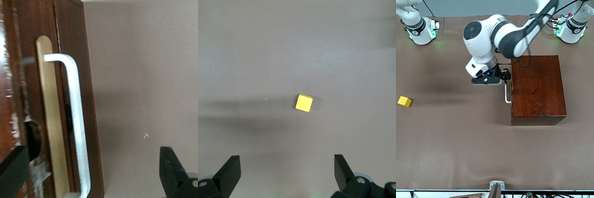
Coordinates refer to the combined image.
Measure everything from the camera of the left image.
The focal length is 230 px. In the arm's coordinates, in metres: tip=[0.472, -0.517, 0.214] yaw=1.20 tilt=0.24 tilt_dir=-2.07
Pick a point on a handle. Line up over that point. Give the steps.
Handle: at (76, 124)
Spot straight below the gripper: (133, 102)
Error right in the image ≈ -0.040 m
Error up in the image ≈ 0.005 m (measured parallel to the ground, though from here the point appears below the landing spot)
Image right, in the arm's axes = (cos(yaw), sin(yaw)) = (cos(1.20), sin(1.20)) = (0.362, 0.932)
Image up, in the arm's axes = (-sin(yaw), cos(yaw)) = (-0.932, 0.362)
Move = error right × image right + error up × image up = -0.040 × (0.362, 0.932) + 0.005 × (-0.932, 0.362) = (-0.019, -0.035) m
Target = tip + move = (0.472, -0.517) + (-0.019, -0.035) = (0.453, -0.552) m
Length of the move = √((-0.019)² + (-0.035)²) = 0.040 m
Lined up before the move (within 0.02 m)? 0.040 ≥ 0.02, so no
